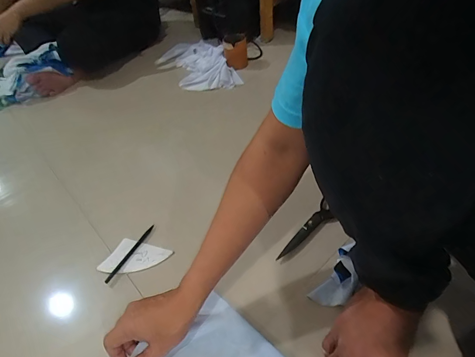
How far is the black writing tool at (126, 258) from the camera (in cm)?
60.6
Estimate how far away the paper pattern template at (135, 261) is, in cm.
59.7
